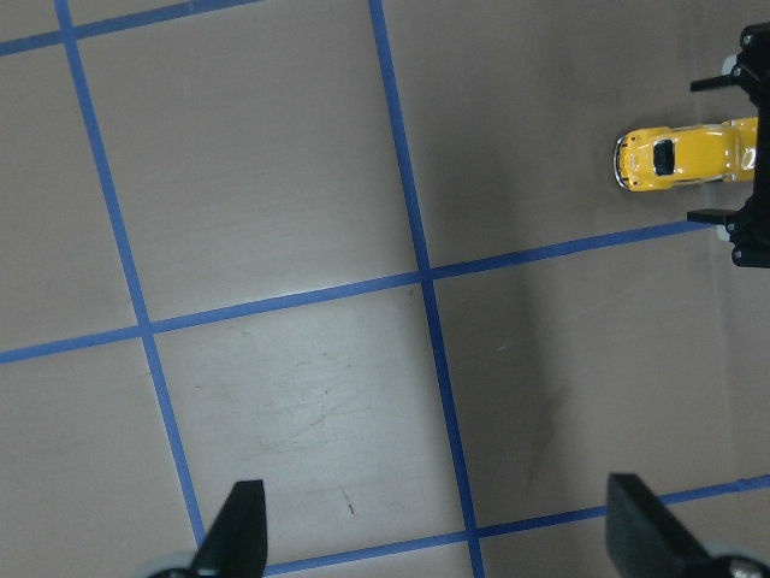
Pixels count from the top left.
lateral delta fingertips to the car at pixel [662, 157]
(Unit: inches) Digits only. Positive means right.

7.6

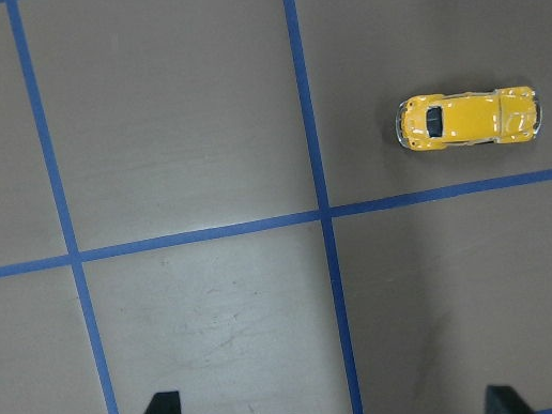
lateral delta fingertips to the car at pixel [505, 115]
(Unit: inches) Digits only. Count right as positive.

6.8

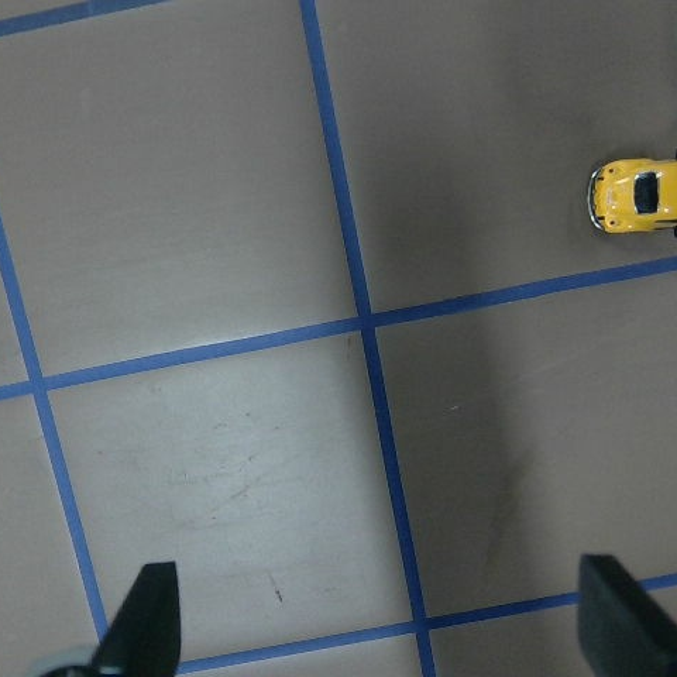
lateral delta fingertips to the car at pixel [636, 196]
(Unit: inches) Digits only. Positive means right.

7.4

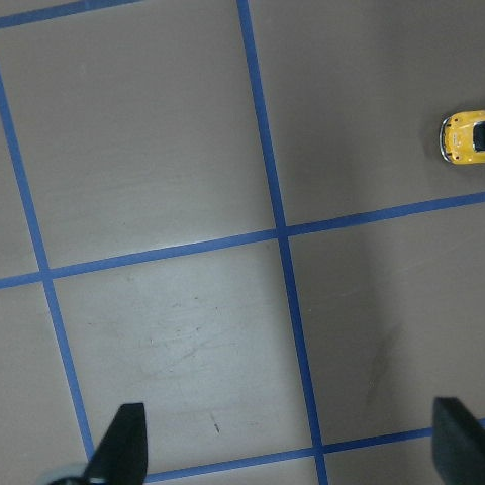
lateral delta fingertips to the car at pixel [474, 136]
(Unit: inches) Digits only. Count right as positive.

7.5

